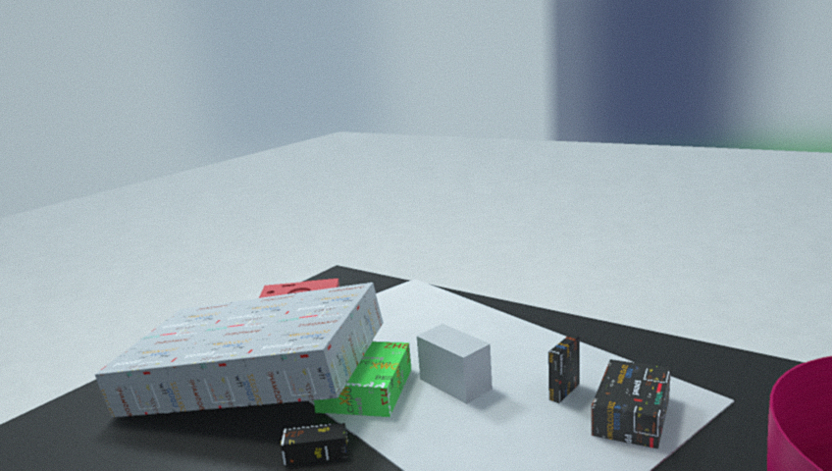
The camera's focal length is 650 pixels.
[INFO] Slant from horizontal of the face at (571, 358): 90°
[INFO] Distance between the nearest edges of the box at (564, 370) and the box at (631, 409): 2.7cm
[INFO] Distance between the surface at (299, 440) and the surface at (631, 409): 27.1cm
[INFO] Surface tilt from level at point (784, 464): 88°
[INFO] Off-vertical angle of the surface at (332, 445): 0°
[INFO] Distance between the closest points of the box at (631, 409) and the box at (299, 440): 20.5cm
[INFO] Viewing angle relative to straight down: 72°
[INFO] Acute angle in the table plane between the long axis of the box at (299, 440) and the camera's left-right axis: 4°
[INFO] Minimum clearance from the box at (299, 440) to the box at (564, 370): 18.6cm
